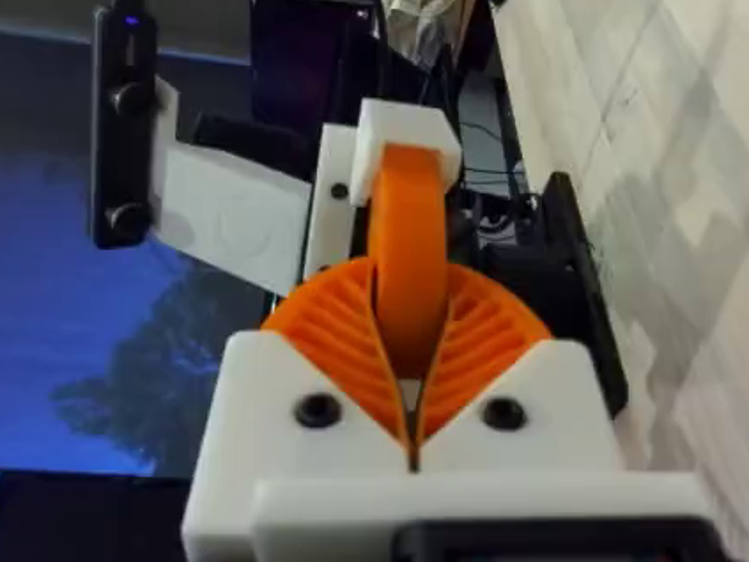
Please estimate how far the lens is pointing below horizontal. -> about 7 deg
